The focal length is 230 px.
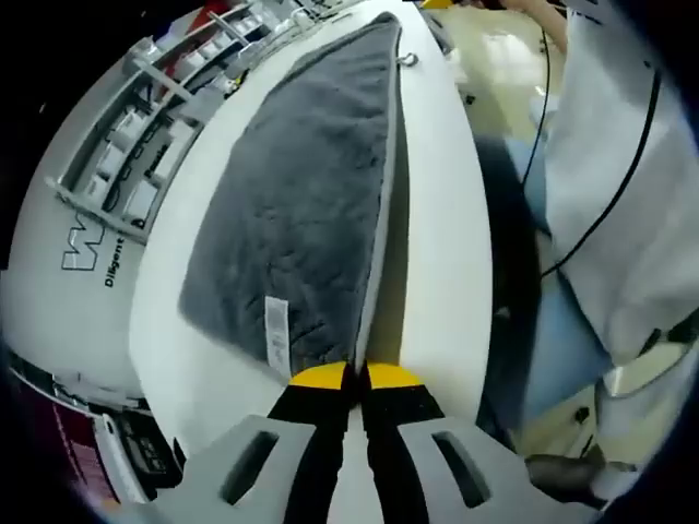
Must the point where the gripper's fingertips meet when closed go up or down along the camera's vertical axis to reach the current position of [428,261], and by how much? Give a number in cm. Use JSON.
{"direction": "up", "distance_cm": 5.1}

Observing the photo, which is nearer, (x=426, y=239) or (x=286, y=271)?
(x=426, y=239)

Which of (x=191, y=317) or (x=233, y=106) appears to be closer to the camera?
(x=191, y=317)

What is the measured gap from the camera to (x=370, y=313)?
5.01 inches

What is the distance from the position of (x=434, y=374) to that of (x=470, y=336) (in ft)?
0.090

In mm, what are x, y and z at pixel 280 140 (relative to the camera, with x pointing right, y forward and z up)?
(-100, 269, 163)

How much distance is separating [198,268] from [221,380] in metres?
0.167

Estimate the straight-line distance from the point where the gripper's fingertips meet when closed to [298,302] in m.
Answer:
0.054

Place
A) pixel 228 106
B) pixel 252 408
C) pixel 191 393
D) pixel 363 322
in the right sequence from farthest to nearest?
pixel 228 106, pixel 191 393, pixel 252 408, pixel 363 322

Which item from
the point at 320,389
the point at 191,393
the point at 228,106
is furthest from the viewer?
the point at 228,106

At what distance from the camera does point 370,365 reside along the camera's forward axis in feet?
0.359

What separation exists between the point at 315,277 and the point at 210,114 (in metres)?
2.487

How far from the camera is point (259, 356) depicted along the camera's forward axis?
0.166 meters

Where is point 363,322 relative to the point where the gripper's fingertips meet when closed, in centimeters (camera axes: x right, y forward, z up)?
(0.7, 0.2, 1.7)

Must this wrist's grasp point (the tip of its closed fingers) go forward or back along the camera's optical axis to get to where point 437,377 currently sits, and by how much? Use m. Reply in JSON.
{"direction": "back", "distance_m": 0.019}

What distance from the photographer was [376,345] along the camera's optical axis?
0.414 feet

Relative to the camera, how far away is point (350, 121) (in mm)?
207

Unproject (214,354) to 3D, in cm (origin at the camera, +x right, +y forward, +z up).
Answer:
(-15.2, 20.4, -10.0)

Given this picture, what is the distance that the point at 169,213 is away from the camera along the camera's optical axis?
0.570 m

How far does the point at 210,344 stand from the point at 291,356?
0.139 m

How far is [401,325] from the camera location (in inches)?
4.91

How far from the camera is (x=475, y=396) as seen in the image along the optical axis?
9.1 centimetres

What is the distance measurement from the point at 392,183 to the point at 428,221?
4.0 cm

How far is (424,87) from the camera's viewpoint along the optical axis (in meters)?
0.182

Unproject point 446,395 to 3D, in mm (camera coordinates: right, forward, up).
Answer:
(47, 99, -69)

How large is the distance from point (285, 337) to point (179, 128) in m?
2.873

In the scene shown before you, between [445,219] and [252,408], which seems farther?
[252,408]
